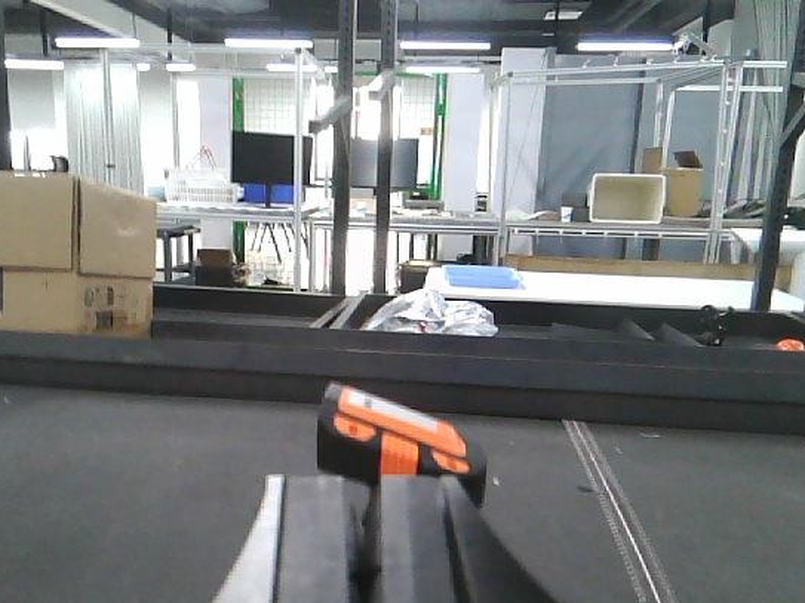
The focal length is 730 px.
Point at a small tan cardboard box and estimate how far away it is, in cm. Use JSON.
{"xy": [70, 240], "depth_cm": 102.7}
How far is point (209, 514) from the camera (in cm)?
67.9
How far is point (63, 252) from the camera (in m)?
1.030
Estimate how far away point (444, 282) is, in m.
2.308
